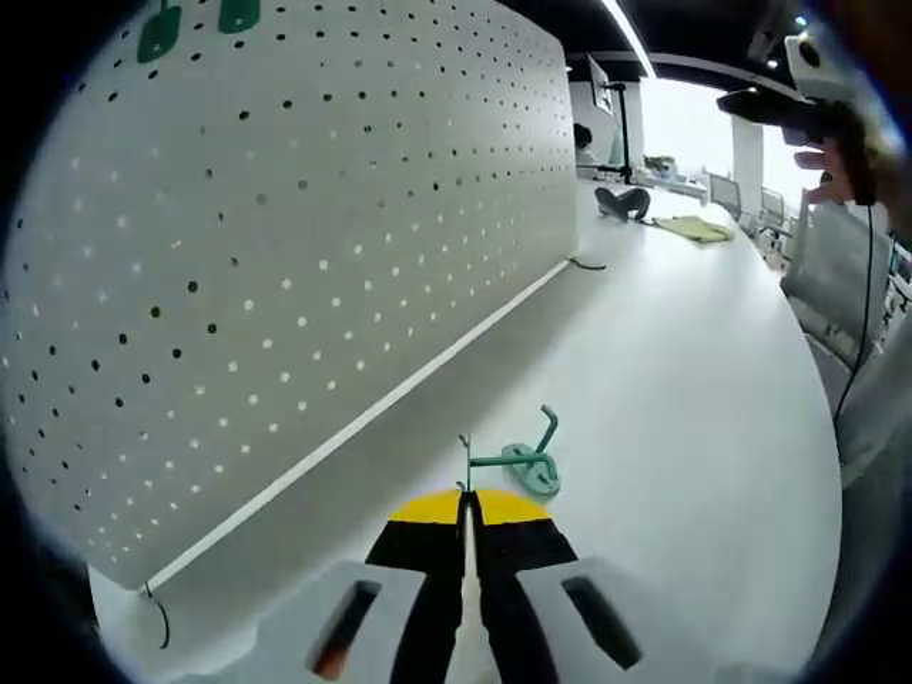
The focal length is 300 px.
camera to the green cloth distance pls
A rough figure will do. Close to 22 inches.
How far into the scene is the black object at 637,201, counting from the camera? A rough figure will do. The black object at 637,201 sits about 26 inches away.
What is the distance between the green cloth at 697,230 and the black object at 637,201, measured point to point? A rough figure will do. It comes to 7 inches.
